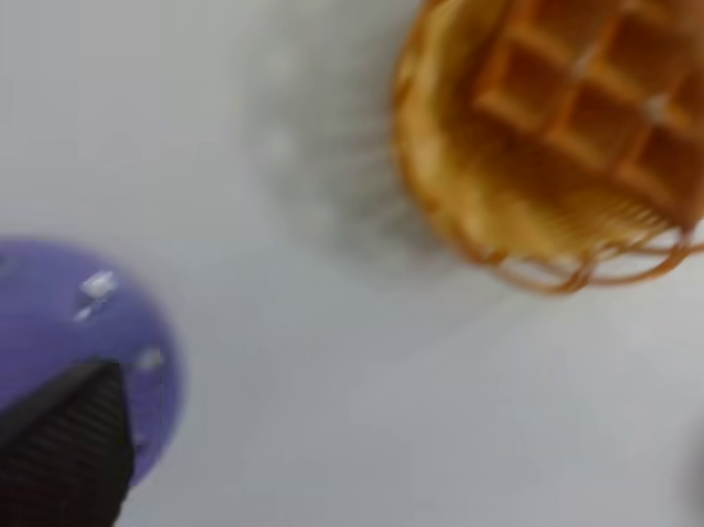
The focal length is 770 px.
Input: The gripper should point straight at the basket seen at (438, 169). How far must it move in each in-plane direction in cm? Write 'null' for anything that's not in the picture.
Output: 0.5 centimetres to the right; 0.1 centimetres up.
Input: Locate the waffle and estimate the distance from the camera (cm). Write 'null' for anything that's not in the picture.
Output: (598, 81), 20.1 centimetres
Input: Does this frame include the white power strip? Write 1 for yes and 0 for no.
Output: 0
